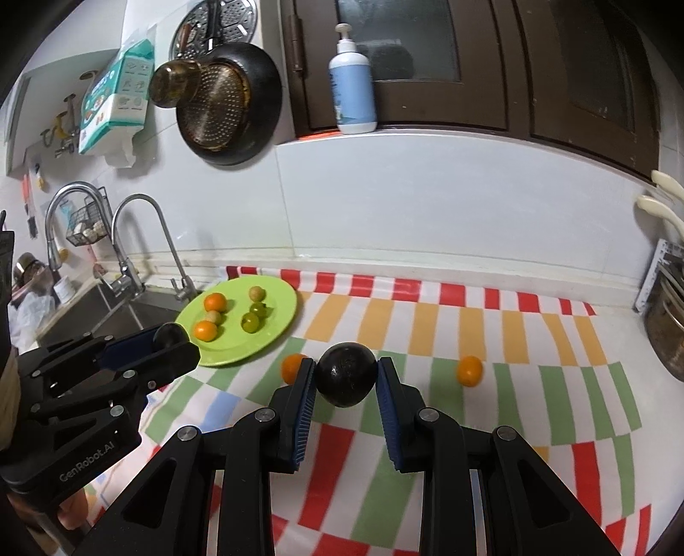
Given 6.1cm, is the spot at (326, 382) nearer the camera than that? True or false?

false

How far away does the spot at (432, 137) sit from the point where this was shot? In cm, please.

29.8

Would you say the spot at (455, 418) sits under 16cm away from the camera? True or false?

false

